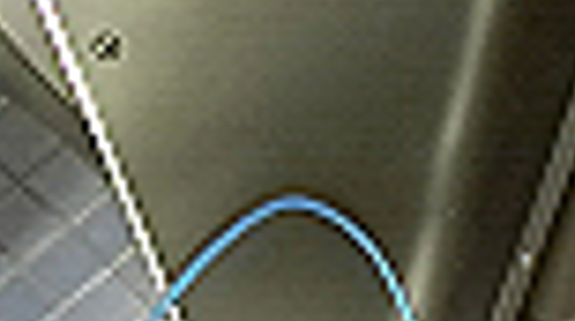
(1) Quick one: depth of the point at (444, 272)?
A) 16.3 cm B) 28.2 cm C) 48.8 cm D) 9.4 cm
Solution: B
(2) Estimate how far from the lens the point at (504, 235) is.
A) 91.3 cm B) 27.2 cm C) 14.9 cm D) 49.9 cm
Solution: B
(3) How far away from the viewer does the point at (280, 63) sit?
A) 26.7 cm B) 18.0 cm
Solution: A
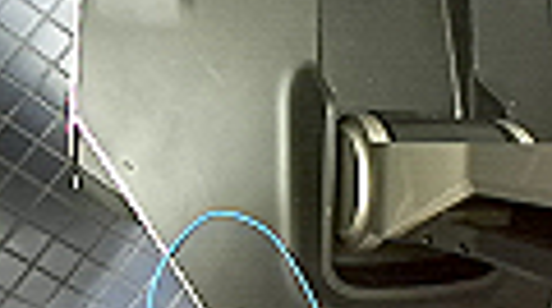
(4) Quick one: depth of the point at (204, 131)?
A) 98.7 cm B) 61.7 cm C) 38.6 cm D) 157.7 cm
Solution: C
(5) Estimate how far from the lens the point at (379, 140) is.
A) 23.6 cm B) 11.2 cm C) 34.2 cm D) 16.3 cm
Solution: C
(6) How far away from the viewer does the point at (200, 236) sit?
A) 201.2 cm B) 65.7 cm C) 37.6 cm D) 115.0 cm
Solution: C
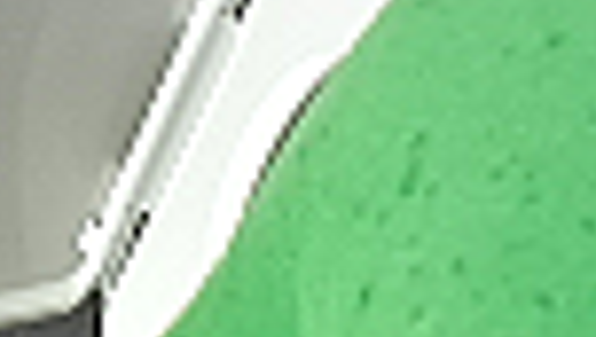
(7) Quick one: depth of the point at (98, 192)?
A) 209.6 cm B) 73.7 cm C) 124.3 cm D) 43.7 cm
Solution: D
(8) Estimate how far from the lens the point at (356, 11) is.
A) 55.4 cm B) 38.0 cm C) 80.8 cm
Solution: B
(9) How far away from the viewer does the point at (129, 278) sit?
A) 75.2 cm B) 43.6 cm
Solution: B
